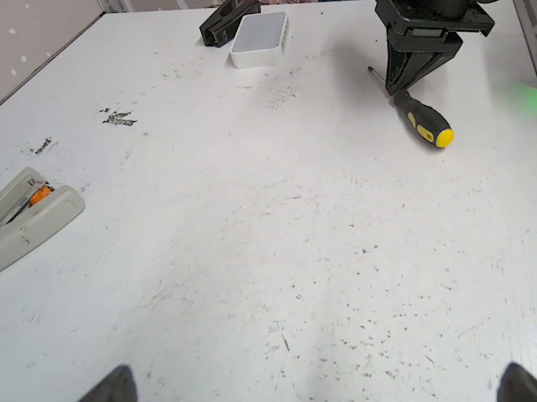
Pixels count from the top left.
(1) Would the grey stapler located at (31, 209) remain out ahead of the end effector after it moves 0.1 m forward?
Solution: Yes
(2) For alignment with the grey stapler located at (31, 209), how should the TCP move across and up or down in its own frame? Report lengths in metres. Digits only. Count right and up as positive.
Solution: (-0.258, -0.092)
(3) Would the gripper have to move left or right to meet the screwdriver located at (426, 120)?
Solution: right
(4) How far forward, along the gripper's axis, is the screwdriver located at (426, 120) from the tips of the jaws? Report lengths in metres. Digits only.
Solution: 0.267
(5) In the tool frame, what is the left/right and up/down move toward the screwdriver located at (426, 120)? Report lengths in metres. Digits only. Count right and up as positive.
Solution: (0.107, -0.027)
